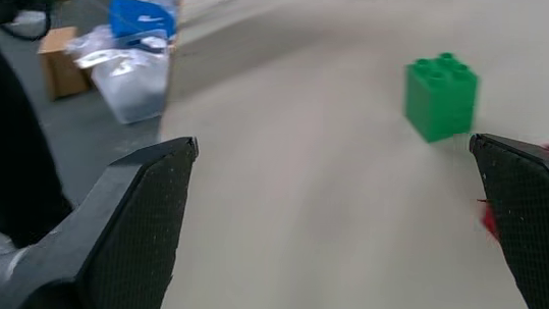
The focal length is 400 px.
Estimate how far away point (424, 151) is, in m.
0.236
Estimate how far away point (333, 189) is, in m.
0.219
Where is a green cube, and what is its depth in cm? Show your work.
Pixel: (441, 86)
Edges: (439, 138), (443, 53)
Size in pixels = sqrt((443 - 439)^2 + (138 - 53)^2) = 85 px
Real size: about 5.2 cm
Distance from the camera = focal length * real size / size in pixels = 400 * 5.2 / 85 = 24.5 cm
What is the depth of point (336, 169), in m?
0.231
